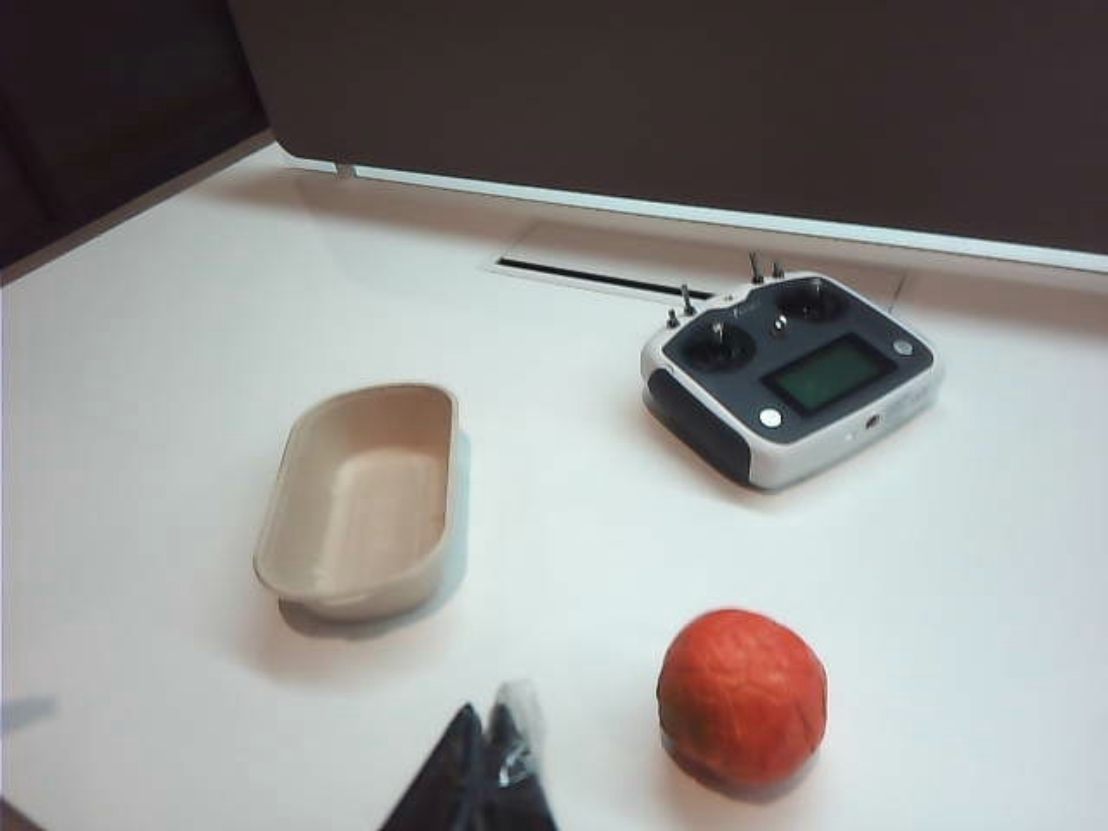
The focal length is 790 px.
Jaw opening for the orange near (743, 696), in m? 0.072 metres
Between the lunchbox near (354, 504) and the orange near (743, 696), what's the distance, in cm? 30.9 centimetres
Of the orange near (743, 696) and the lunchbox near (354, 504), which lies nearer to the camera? The orange
